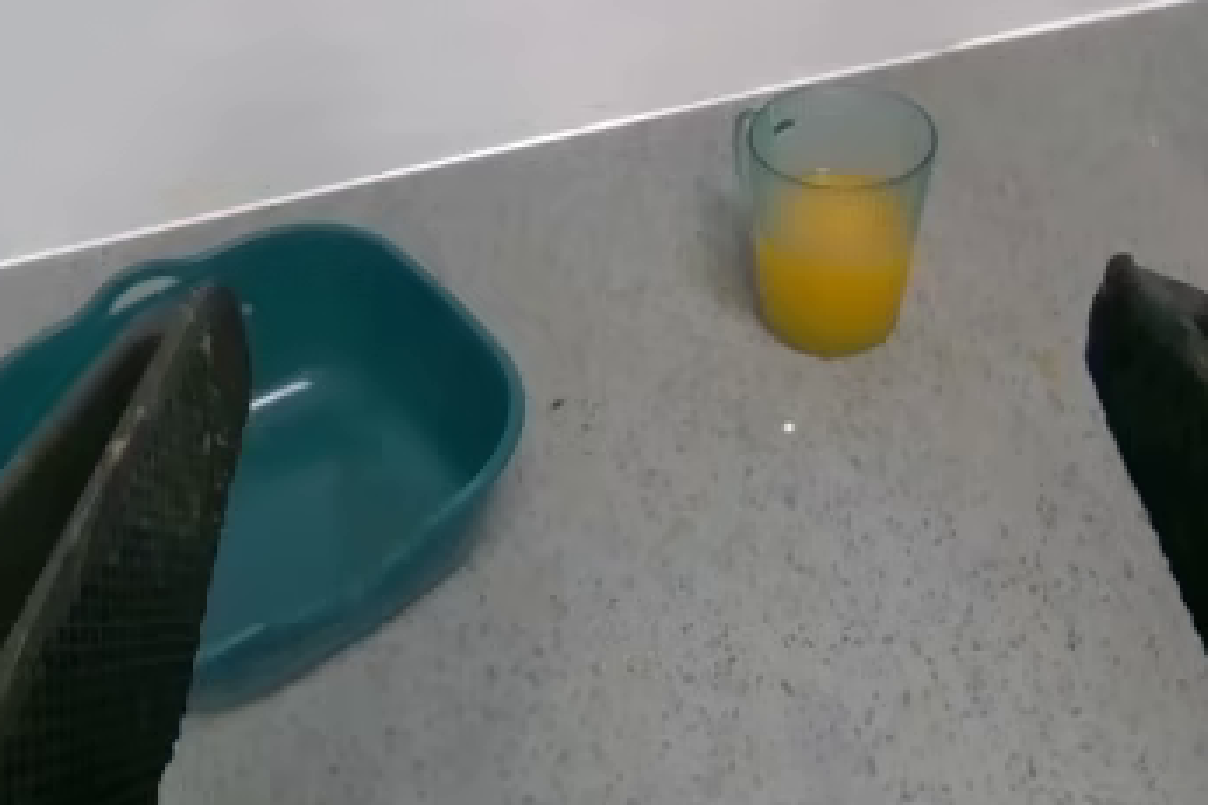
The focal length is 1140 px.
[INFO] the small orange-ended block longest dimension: small orange-ended block not visible
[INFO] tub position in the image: (355, 446)
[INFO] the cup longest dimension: 129 mm
